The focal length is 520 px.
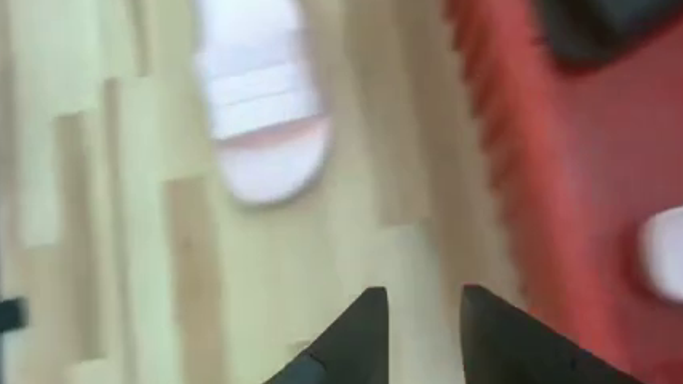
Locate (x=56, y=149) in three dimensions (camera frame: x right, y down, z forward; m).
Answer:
(-0.247, -0.036, 0.468)

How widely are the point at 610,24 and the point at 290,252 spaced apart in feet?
1.059

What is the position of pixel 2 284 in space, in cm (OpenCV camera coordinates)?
(-28.1, 7.7, 44.4)

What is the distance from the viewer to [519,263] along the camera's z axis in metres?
0.401

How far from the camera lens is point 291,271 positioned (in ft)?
1.431

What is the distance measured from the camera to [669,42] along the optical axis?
1.479ft

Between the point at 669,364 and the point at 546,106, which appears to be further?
the point at 669,364

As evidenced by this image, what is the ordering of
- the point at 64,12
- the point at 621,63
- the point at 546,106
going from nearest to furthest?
1. the point at 546,106
2. the point at 621,63
3. the point at 64,12

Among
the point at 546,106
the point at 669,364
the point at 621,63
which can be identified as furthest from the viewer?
the point at 621,63

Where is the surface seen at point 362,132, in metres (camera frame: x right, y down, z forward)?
(0.019, -0.052, 0.460)

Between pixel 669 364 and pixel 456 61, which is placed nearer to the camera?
pixel 669 364

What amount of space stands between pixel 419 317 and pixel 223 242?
17.7cm

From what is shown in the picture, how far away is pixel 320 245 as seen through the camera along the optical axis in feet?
1.442

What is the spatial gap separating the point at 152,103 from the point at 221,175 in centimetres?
9.2

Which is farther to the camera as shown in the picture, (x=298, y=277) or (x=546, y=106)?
(x=298, y=277)

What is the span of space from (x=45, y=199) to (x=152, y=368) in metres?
0.173

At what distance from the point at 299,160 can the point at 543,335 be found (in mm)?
362

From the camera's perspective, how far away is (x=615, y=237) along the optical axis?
1.379 ft

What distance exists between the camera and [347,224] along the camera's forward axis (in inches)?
17.43

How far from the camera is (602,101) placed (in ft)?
1.464

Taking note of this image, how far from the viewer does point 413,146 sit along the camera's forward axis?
455 millimetres

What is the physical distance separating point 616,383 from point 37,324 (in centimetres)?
47.6

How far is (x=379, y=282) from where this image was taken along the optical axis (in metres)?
0.431
